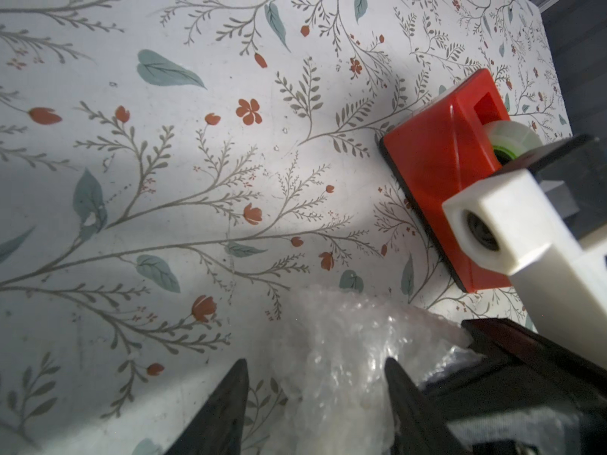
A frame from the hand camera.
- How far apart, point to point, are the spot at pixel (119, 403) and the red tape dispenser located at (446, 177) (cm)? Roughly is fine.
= 22
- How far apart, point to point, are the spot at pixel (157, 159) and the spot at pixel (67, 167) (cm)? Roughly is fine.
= 3
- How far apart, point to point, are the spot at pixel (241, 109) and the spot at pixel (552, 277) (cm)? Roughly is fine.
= 17
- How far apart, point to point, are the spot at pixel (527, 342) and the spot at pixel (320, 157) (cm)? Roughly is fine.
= 15
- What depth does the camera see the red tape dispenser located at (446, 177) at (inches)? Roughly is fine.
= 7
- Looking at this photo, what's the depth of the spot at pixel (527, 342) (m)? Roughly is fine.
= 0.11
